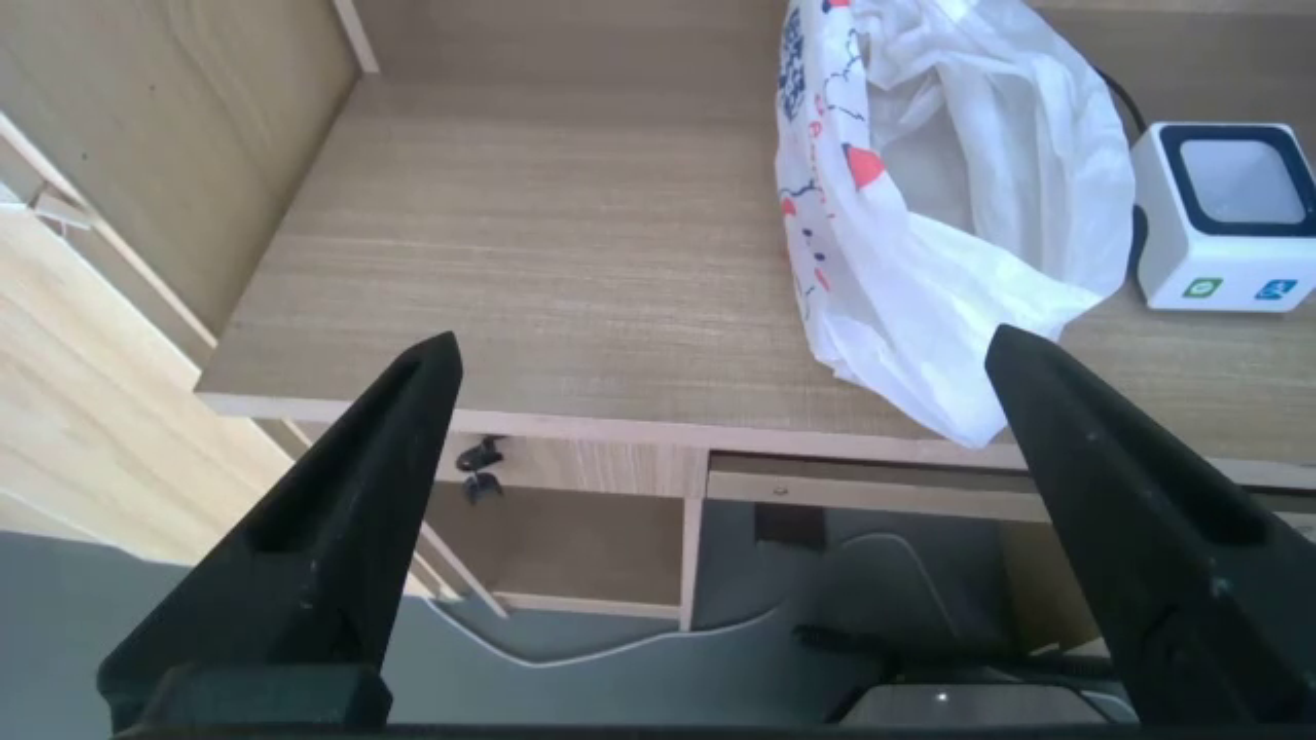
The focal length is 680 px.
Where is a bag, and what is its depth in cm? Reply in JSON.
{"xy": [957, 167], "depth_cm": 48.8}
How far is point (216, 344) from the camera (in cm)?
42.5
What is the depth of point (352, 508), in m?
0.093
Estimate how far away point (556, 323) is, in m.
0.429
